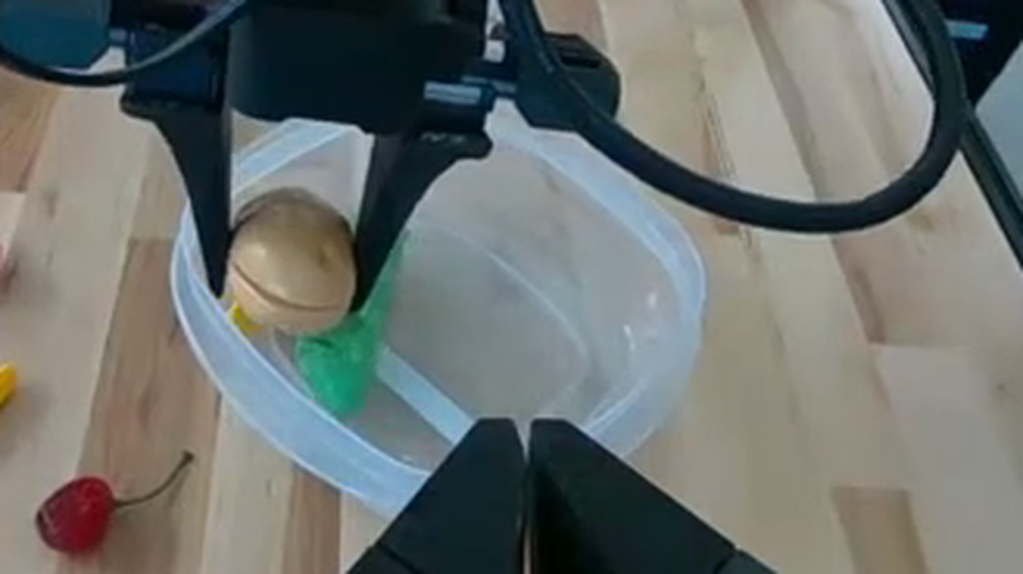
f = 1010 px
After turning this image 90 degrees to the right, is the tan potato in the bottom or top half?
Top.
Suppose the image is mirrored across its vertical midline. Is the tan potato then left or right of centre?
Right.
